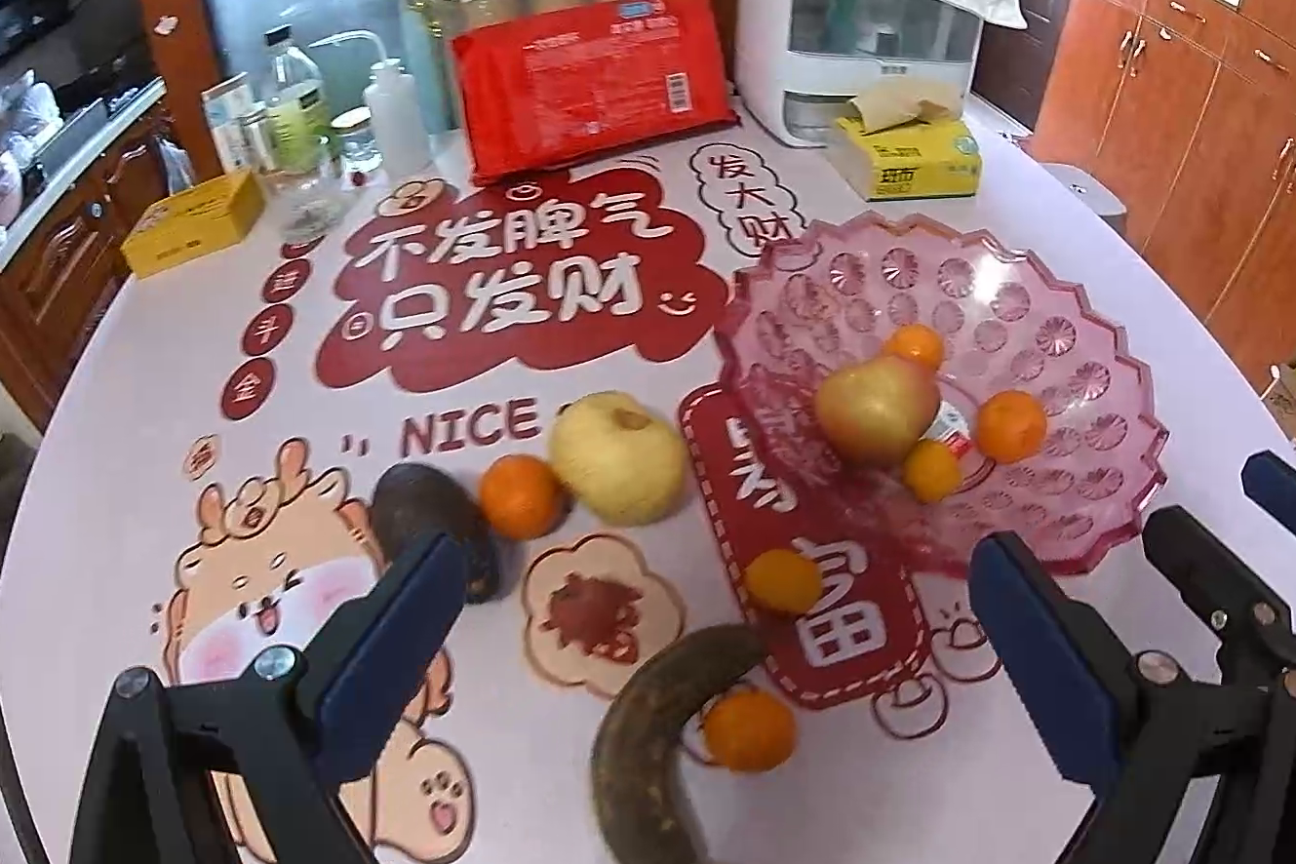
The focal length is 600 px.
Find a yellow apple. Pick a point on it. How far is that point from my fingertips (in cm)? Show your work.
Where the fingertips would meet: at (709, 523), depth ≈ 13.1 cm
Yellow apple: at (622, 457), depth ≈ 27.6 cm
Forward = object depth - fingertip depth = 27.6 - 13.1 = 14.5 cm
Right of the fingertips ≈ -4.1 cm
Down from the fingertips ≈ 0.8 cm
Total distance = √(forward² + right² + down²) = √(14.5² + (-4.1)² + 0.8²) = 15.1 cm
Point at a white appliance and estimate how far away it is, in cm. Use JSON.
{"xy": [871, 19], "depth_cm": 51.9}
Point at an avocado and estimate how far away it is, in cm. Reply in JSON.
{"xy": [427, 516], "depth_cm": 25.5}
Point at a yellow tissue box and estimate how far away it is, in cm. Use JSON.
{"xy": [910, 160], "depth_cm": 52.2}
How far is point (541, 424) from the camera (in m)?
0.358
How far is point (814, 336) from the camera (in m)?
0.380
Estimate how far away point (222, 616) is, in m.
0.243
